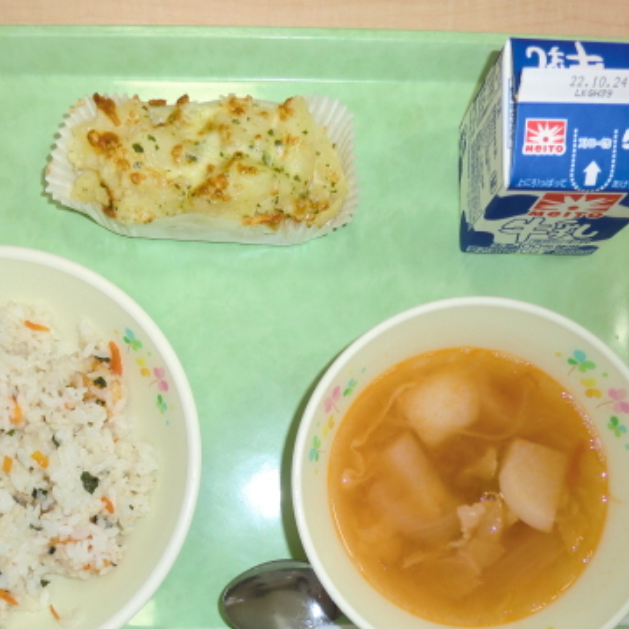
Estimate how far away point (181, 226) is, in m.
0.337
